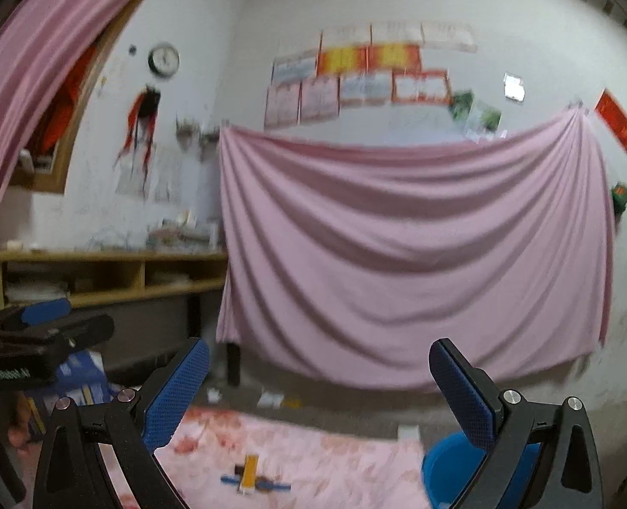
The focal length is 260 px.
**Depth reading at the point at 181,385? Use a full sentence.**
The distance between the lens and the point at 181,385 is 7.9 cm.

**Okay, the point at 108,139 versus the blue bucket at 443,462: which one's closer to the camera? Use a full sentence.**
Looking at the point at 108,139 and the blue bucket at 443,462, the camera sits closer to the blue bucket at 443,462.

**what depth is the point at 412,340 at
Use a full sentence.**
The camera's distance to the point at 412,340 comes out to 89.9 cm.

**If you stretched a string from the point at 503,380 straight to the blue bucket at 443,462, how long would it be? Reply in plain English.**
Straight-line distance, the point at 503,380 to the blue bucket at 443,462: 83.5 cm.

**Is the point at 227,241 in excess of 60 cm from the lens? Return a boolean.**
true

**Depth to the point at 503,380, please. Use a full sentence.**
The z-distance from the camera to the point at 503,380 is 81.3 cm.

